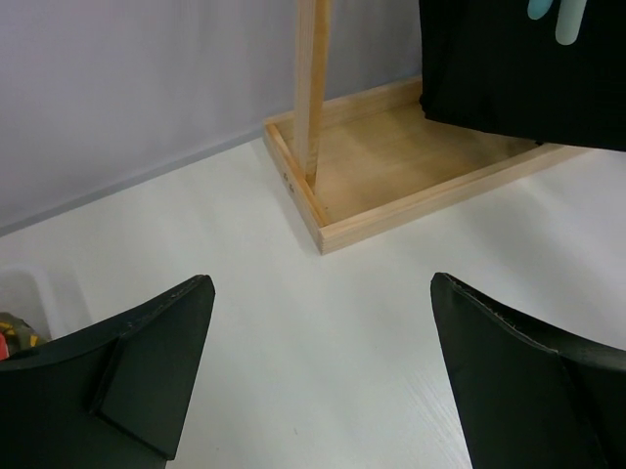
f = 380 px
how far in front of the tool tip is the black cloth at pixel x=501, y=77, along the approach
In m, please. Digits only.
0.369

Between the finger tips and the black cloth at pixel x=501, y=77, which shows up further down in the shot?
the finger tips

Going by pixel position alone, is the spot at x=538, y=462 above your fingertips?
no

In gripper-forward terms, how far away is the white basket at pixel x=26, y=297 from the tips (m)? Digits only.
0.121

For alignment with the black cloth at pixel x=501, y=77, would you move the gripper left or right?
right

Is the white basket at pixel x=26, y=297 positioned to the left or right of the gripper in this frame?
left

